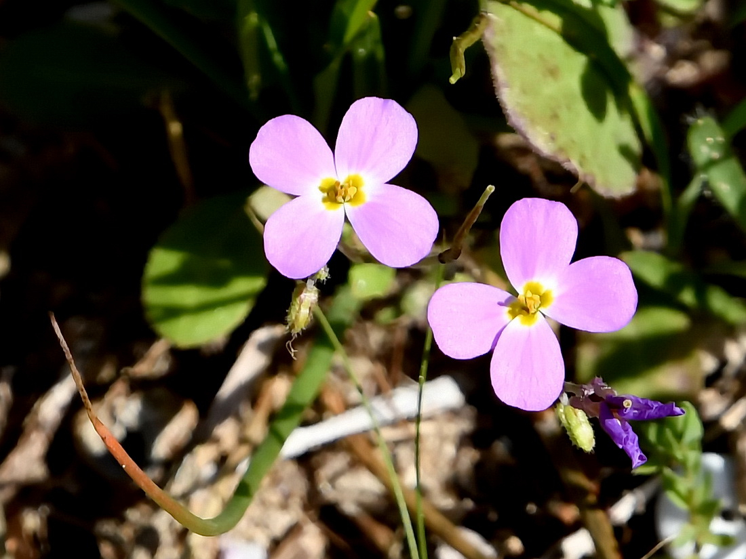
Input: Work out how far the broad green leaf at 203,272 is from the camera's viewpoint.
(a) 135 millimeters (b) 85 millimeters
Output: (a) 135 millimeters
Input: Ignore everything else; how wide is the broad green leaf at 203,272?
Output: 13 millimeters.
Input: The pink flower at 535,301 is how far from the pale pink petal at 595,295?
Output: 5 millimeters.
